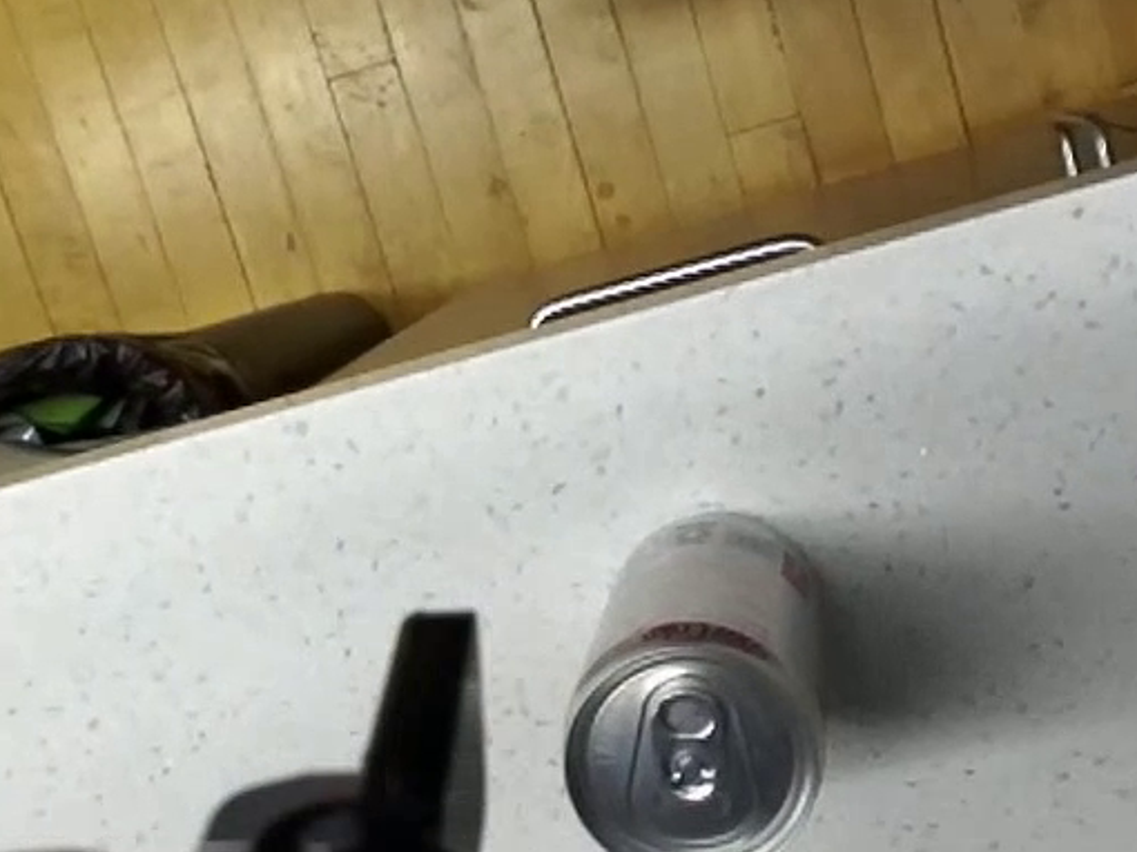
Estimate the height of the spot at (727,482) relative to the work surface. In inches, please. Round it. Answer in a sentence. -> It's 0 inches up.
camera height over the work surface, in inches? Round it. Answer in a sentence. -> It's 16 inches up.
